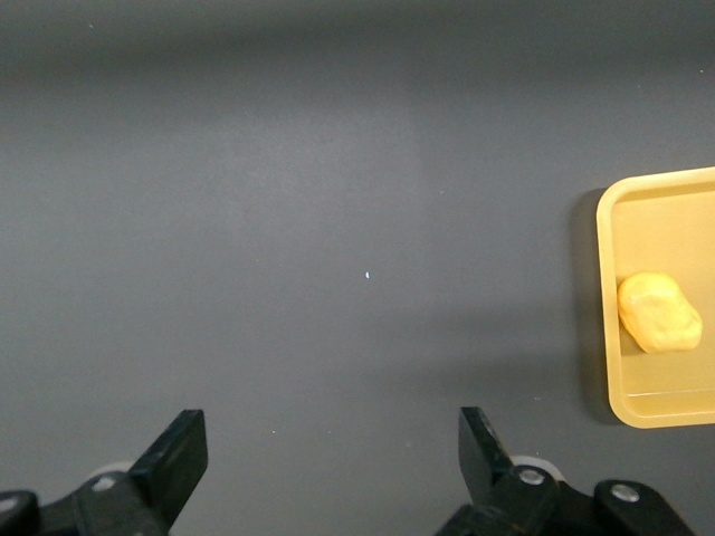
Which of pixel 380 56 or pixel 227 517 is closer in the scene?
pixel 380 56

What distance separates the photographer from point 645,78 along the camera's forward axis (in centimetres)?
44.9

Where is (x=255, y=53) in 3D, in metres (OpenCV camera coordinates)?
(-0.117, -0.244, 0.477)

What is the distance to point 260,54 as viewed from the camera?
0.48m

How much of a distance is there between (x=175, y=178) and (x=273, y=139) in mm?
122

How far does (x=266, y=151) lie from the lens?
485 millimetres

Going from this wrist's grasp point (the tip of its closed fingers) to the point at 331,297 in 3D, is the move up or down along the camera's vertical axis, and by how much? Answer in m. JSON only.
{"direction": "up", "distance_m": 0.034}

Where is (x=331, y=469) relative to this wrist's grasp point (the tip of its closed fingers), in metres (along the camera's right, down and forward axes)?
(-0.025, 0.172, 0.350)

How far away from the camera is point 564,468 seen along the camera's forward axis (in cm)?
49.3

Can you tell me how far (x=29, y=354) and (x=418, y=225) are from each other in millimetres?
499

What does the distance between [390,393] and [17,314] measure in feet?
1.52

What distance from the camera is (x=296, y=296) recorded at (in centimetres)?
49.8

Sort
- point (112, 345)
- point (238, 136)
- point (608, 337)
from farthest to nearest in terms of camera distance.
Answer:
point (112, 345) → point (238, 136) → point (608, 337)

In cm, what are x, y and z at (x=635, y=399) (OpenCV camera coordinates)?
(30.1, 13.9, 47.1)

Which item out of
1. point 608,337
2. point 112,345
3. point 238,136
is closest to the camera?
point 608,337

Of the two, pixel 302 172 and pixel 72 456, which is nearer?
pixel 302 172

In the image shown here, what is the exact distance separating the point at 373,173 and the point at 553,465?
15.37 inches

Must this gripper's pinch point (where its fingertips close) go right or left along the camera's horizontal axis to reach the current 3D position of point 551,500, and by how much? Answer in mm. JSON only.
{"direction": "right", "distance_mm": 53}

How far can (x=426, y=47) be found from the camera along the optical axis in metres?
0.46

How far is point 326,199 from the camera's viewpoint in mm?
485

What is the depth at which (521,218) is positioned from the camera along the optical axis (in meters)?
0.47

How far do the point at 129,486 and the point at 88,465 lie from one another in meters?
0.55

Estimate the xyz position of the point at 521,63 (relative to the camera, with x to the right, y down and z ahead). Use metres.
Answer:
(0.170, -0.223, 0.457)

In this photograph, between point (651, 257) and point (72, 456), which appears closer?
point (651, 257)

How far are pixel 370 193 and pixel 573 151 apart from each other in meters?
0.22

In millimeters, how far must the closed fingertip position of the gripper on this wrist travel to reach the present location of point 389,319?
331

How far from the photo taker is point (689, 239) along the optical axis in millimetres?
457
